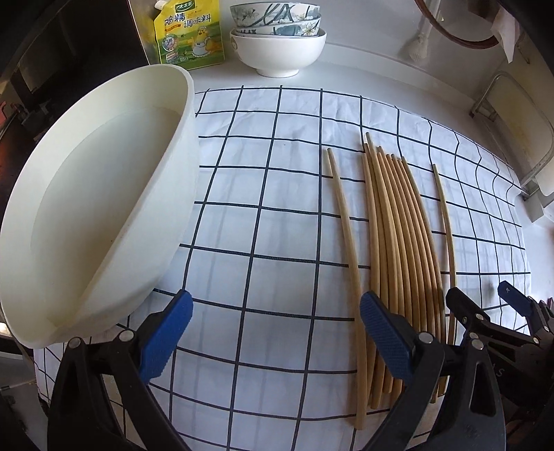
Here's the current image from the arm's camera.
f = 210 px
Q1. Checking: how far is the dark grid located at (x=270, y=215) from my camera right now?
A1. Depth: 0.163 meters.

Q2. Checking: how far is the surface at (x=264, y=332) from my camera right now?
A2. Depth: 0.131 meters.

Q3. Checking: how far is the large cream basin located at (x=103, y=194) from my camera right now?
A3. Depth: 0.145 meters.

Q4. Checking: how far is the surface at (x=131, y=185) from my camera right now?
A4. Depth: 0.148 meters.

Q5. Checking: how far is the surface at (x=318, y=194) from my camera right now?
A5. Depth: 0.171 meters.

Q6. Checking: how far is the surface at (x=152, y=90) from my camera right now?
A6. Depth: 0.167 meters.

